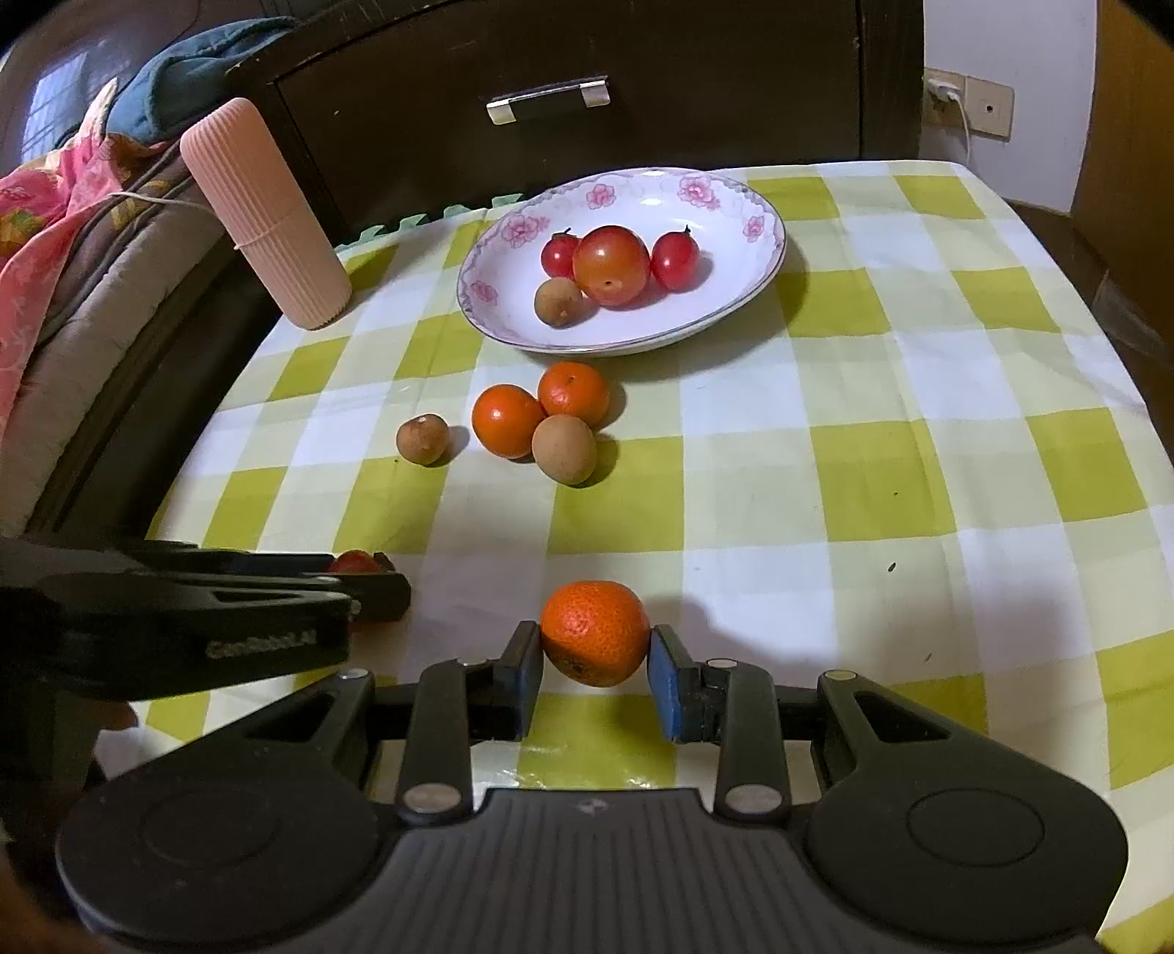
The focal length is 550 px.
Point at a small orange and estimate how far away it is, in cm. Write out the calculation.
Location: (593, 624)
Edge pixels: (595, 581), (595, 685)
Apparent span = 685 - 581 = 104 px
True span: about 2.7 cm
Depth = focal length * true span / apparent span = 550 * 2.7 / 104 = 14.3 cm
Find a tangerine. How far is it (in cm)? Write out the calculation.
Location: (572, 389)
Edge pixels: (540, 381), (609, 402)
Apparent span = sqrt((609 - 540)^2 + (402 - 381)^2) = 72 px
True span: about 3.2 cm
Depth = focal length * true span / apparent span = 550 * 3.2 / 72 = 24.4 cm
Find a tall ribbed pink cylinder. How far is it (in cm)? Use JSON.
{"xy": [230, 150], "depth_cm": 22.3}
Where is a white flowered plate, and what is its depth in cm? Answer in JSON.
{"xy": [735, 227], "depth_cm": 28.0}
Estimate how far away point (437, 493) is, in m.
0.249
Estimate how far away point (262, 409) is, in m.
0.321
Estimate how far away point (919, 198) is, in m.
0.276
